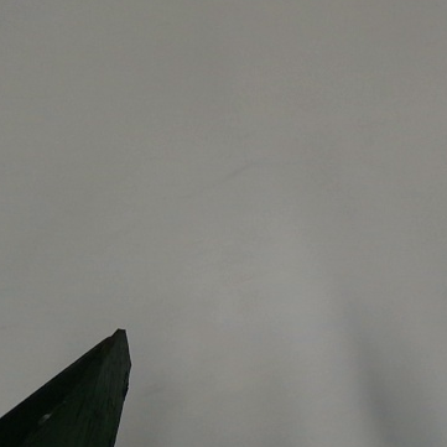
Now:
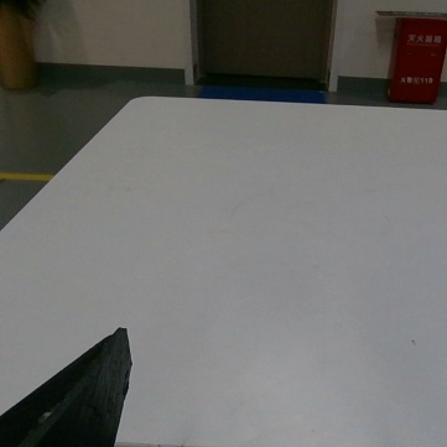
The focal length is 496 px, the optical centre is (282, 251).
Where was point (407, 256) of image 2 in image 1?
[409, 290]
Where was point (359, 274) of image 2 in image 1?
[346, 351]
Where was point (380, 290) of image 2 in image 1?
[381, 382]
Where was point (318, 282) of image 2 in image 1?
[291, 388]
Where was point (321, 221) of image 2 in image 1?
[277, 242]
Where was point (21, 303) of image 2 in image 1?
out of view
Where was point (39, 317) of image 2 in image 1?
out of view
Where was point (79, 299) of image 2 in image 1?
out of view
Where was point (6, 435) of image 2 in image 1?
on the gripper
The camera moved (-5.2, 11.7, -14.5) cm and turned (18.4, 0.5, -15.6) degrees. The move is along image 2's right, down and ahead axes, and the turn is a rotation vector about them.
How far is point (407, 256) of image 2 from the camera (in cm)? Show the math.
Same point in image 1: (409, 290)
Lens distortion: small
With the camera's turn undone = (409, 290) rotated by (-18.4, -0.5, 15.6) degrees = (377, 495)
Disparity in y = 495 − 256 = 239 px
Pixels from centre = 495 − 251 = 244 px
Depth = (focal length × move down − pixels from centre × move ahead) / disparity = (496 × 11.7 − 244 × (-14.5)) / 239 = (5803.2 − (-3538)) / 239 = 9341.2 / 239 = 39.1 cm
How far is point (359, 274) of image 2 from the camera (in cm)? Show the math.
Same point in image 1: (346, 351)
Lens distortion: small
With the camera's turn undone = (346, 351) rotated by (-18.4, -0.5, 15.6) degrees = (293, 549)
Disparity in y = 549 − 274 = 275 px
Pixels from centre = 549 − 251 = 298 px
Depth = (focal length × move down − pixels from centre × move ahead) / disparity = (496 × 11.7 − 298 × (-14.5)) / 275 = (5803.2 − (-4321)) / 275 = 10124.2 / 275 = 36.8 cm
